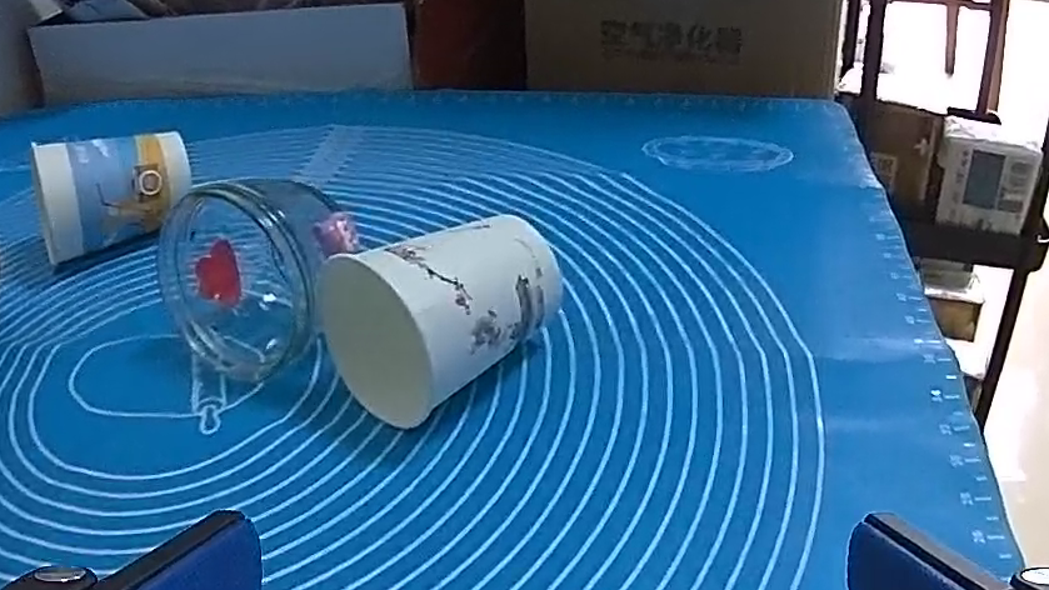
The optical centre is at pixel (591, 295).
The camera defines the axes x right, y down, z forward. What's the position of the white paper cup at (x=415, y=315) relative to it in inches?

-2.1, 0.1, 12.6

